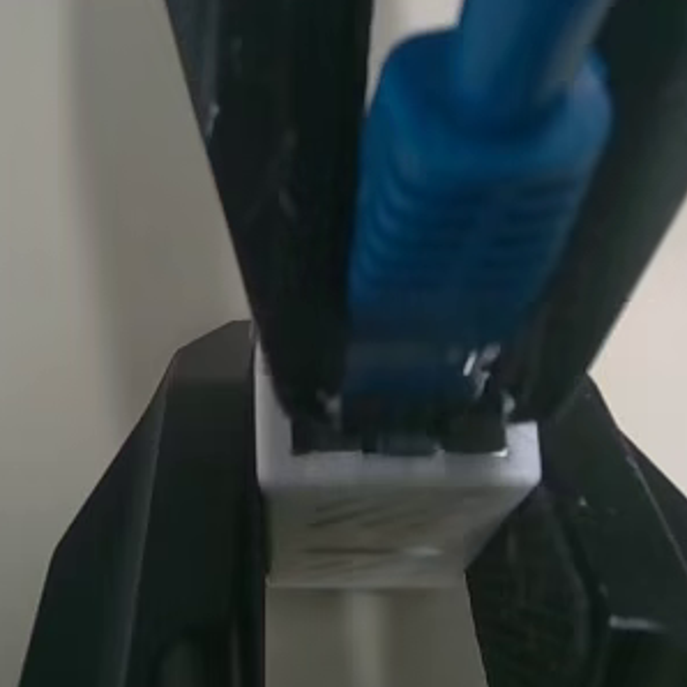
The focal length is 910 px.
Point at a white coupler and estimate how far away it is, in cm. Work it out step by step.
Position in the image: (395, 503)
Edge pixels: (256, 476), (534, 485)
Apparent span = sqrt((534 - 256)^2 + (485 - 476)^2) = 278 px
Real span: about 2.0 cm
Distance from the camera = focal length * real span / apparent span = 910 * 2.0 / 278 = 6.5 cm
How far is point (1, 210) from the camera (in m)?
0.111
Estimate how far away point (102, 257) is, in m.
0.108
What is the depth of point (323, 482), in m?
0.066
